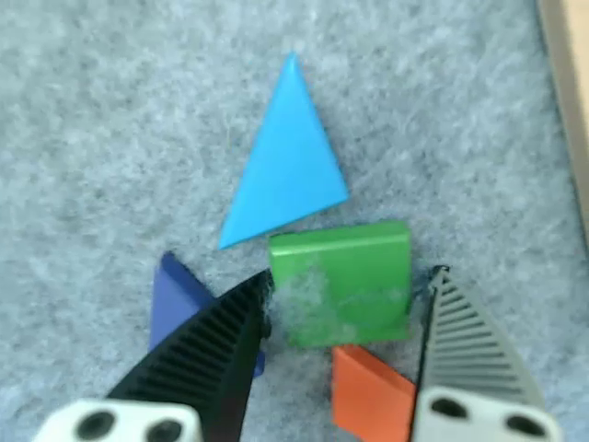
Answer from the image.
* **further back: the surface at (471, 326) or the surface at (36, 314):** surface at (36, 314)
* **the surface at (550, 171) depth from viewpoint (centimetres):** 10.2
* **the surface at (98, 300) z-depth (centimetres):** 11.8
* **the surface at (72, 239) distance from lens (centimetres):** 10.7
